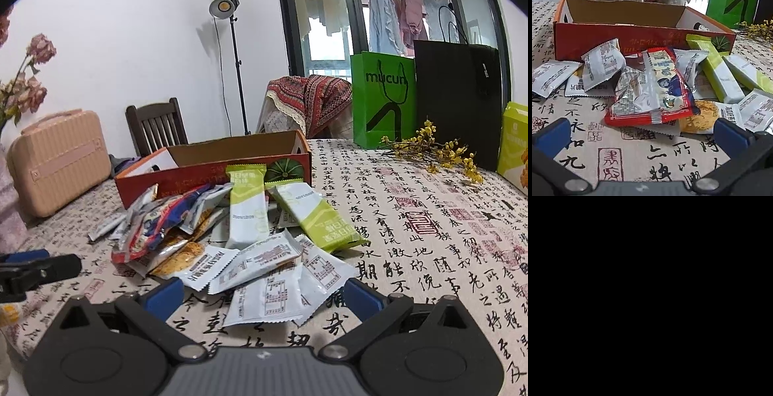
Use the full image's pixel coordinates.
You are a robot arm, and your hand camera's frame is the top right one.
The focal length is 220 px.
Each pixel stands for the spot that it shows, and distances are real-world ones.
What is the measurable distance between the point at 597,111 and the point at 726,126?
0.171 m

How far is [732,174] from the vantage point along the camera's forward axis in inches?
2.74

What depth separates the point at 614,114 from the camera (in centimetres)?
23.8

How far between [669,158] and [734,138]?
115 millimetres

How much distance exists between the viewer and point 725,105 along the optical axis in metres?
0.285

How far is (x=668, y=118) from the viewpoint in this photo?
23.1 cm

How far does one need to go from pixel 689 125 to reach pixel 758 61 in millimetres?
354

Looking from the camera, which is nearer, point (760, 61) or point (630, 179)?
point (630, 179)

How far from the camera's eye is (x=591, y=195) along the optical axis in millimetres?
58

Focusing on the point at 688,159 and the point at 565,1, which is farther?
the point at 565,1

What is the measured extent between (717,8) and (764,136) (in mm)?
727

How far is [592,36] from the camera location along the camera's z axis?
315mm

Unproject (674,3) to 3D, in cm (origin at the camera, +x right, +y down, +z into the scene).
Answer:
(14.4, -59.7, 133.2)

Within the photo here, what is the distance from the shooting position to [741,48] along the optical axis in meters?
0.561

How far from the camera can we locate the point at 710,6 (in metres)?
0.744

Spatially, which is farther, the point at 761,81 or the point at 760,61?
the point at 760,61

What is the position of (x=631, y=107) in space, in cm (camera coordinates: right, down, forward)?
(-2.2, 1.0, 23.8)

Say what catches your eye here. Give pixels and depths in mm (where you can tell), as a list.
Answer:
- orange biscuit (697, 118)
- red-edged bag (653, 95): 241 mm
- box (599, 33): 315 mm
